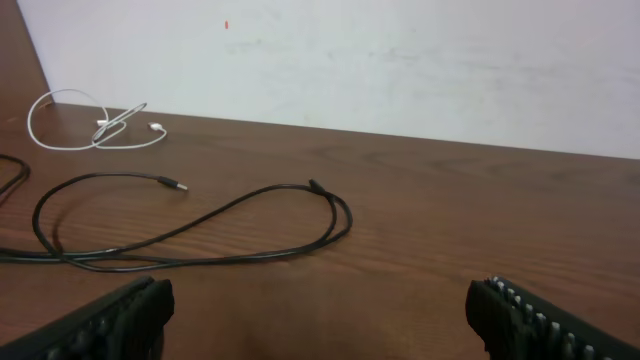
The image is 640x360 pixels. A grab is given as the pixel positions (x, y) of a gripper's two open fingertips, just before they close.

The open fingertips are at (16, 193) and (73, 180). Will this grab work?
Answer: No

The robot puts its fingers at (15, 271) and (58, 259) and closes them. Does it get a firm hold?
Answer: No

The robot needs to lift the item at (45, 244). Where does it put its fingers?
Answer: [[23, 228], [60, 218]]

